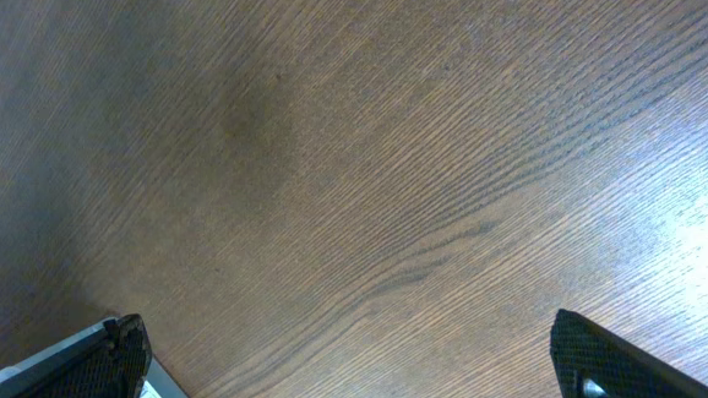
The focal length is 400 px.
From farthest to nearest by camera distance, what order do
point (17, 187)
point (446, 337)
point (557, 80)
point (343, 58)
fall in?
point (17, 187)
point (446, 337)
point (343, 58)
point (557, 80)

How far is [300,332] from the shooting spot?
29.2 centimetres

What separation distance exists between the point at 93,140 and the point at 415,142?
250 mm

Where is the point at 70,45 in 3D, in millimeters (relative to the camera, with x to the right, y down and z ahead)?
(-217, -117, 291)

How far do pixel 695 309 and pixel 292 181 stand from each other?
247mm

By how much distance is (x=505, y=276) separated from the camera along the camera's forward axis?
249mm

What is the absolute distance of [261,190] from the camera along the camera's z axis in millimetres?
276

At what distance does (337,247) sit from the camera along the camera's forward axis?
0.891 feet

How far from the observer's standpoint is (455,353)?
0.267m

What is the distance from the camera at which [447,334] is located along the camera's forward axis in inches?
10.46

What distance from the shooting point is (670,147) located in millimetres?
214

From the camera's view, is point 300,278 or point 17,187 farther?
point 17,187

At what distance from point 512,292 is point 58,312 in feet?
1.256

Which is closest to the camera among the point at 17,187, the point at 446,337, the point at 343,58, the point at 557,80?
the point at 557,80

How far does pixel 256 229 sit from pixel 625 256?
0.231 meters

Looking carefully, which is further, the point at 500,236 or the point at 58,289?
the point at 58,289

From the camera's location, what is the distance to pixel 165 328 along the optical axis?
0.322 m

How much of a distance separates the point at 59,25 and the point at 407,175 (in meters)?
0.287

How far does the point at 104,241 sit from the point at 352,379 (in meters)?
0.228

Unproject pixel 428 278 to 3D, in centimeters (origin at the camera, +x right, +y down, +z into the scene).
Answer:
(4.8, 5.2, 26.1)

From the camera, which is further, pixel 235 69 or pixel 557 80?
pixel 235 69

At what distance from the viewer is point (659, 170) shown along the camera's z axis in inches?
8.57

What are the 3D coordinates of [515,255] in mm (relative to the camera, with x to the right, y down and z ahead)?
(98, 34, 245)
